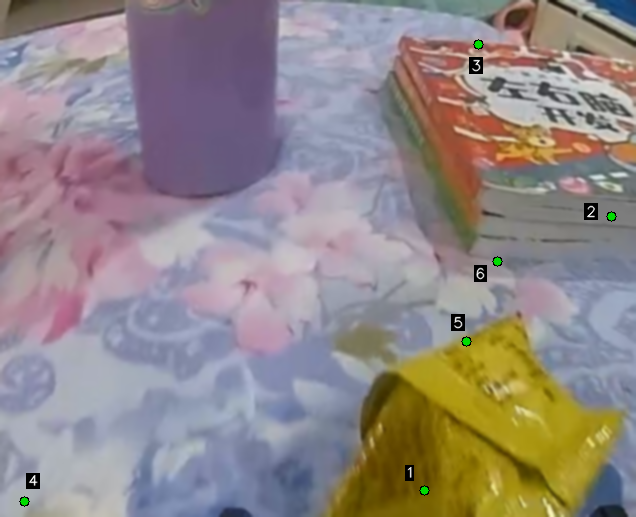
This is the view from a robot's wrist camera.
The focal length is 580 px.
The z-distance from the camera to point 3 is 0.328 meters.
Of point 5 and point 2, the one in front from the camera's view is point 5.
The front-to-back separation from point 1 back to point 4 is 0.024 meters.
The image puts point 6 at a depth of 0.212 meters.
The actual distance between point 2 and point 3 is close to 0.167 meters.
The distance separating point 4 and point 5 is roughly 0.125 meters.
